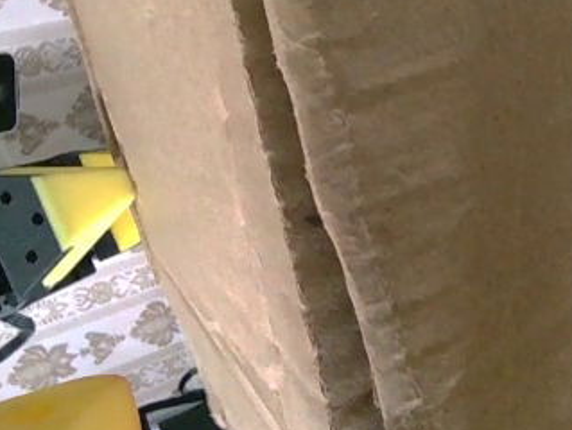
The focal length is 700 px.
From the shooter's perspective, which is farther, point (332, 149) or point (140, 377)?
point (140, 377)

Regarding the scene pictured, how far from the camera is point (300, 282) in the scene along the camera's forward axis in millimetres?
91

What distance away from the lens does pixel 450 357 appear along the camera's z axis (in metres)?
0.09

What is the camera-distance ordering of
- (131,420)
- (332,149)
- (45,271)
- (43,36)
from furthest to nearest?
(43,36)
(45,271)
(131,420)
(332,149)

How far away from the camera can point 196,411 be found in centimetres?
56.9

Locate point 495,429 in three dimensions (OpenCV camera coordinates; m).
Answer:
(0.029, 0.029, 0.096)

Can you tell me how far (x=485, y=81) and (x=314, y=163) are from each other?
25 millimetres

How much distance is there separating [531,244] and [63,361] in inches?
33.61

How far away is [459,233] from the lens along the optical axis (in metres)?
0.09

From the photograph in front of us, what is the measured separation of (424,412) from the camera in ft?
0.30

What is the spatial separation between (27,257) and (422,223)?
0.28 metres

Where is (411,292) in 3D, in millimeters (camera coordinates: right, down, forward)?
(16, 10, 87)

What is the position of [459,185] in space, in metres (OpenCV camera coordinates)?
(0.022, -0.004, 0.087)

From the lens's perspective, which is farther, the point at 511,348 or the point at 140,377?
the point at 140,377

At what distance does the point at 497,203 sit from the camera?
90mm

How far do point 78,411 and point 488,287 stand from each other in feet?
0.17

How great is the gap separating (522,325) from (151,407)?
0.52 meters

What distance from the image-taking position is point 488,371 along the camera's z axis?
0.09m

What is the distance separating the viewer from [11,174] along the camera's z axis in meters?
0.34

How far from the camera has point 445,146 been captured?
3.37 inches

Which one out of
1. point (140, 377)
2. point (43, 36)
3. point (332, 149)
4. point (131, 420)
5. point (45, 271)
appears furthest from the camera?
point (140, 377)

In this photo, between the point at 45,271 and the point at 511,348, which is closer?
the point at 511,348

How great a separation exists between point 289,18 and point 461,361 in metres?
0.05
